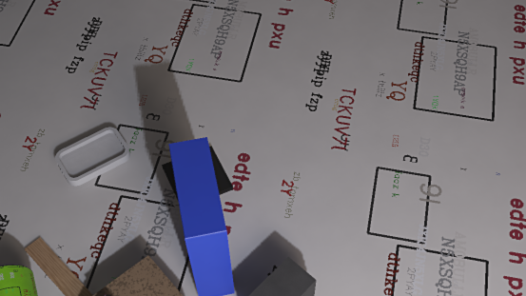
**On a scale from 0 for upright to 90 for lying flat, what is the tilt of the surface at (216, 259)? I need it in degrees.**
0°

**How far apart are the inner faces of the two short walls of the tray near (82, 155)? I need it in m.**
0.09 m

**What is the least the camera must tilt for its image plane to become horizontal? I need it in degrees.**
35°

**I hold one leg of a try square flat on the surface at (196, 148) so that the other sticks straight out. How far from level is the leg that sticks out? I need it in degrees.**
90°

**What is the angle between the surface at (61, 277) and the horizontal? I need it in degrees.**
0°

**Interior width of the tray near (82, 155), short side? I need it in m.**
0.05 m

